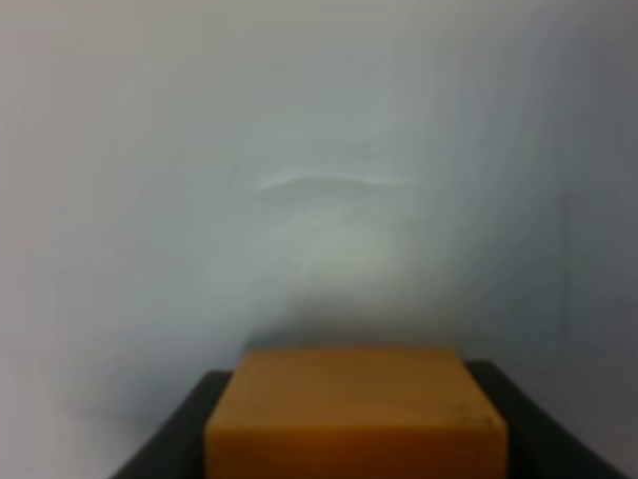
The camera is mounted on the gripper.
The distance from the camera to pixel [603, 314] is 11.4 cm.
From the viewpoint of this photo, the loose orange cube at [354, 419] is 9.7 cm away.
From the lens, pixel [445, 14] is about 11.2 cm away.
